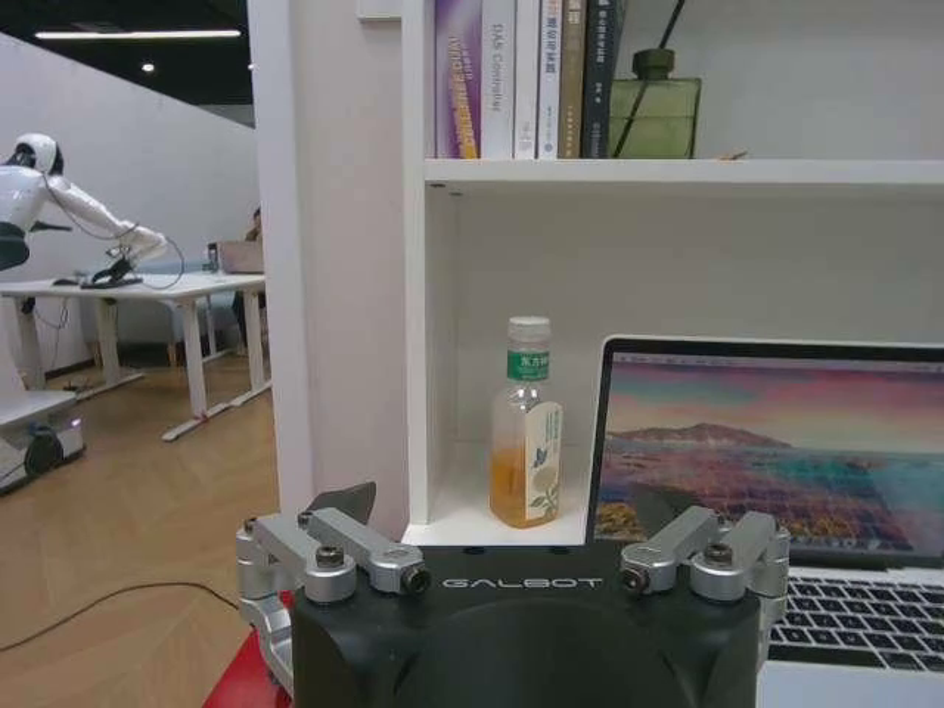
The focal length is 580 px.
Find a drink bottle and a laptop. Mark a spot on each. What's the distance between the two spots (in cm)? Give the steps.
Drink bottle: at (527, 427), depth ≈ 54.2 cm
Laptop: at (782, 472), depth ≈ 45.5 cm
Offset in the image plane ≈ 19.6 cm
Depth offset = 54.2 − 45.5 = 8.7 cm
Total distance = √(offset in the image plane² + depth offset²) = √(19.6² + 8.7²) = 21.4 cm
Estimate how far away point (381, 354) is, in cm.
80.7
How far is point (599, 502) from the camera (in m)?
0.485
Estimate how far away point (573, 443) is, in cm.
79.0
